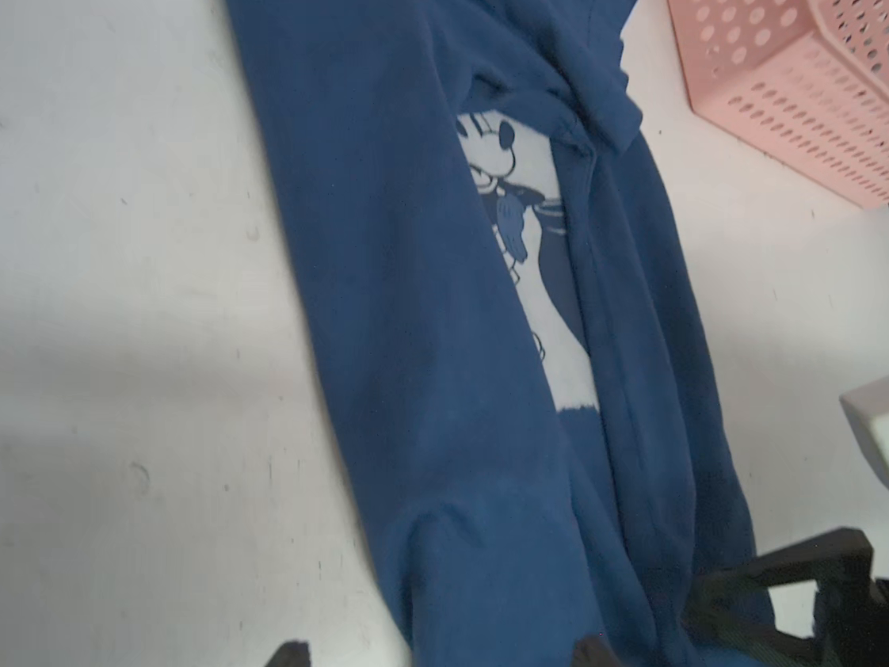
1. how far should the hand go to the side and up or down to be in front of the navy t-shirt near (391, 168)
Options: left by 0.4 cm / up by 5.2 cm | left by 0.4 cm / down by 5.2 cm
left by 0.4 cm / up by 5.2 cm
